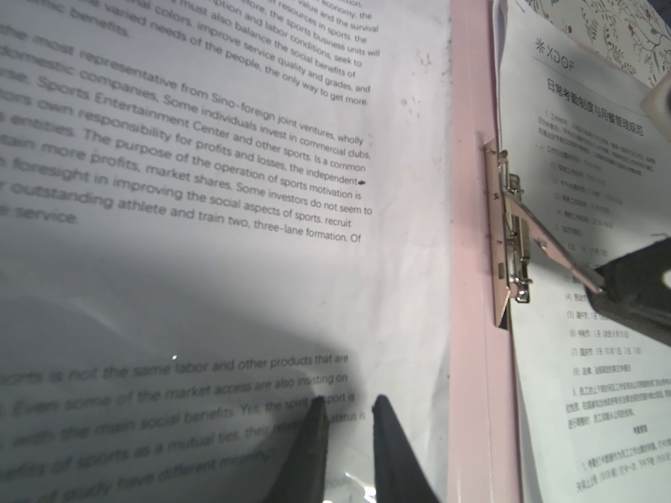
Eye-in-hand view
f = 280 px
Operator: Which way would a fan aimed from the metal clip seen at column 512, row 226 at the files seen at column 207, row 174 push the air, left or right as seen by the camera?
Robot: Left
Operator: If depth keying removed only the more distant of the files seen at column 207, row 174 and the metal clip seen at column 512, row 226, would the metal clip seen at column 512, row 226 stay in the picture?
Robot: No
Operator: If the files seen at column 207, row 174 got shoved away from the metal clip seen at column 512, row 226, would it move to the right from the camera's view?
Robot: No
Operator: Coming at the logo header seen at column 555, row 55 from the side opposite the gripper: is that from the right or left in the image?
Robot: Right
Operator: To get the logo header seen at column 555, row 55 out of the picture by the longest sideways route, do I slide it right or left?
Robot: Left
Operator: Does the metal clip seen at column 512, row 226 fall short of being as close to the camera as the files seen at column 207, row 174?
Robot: Yes
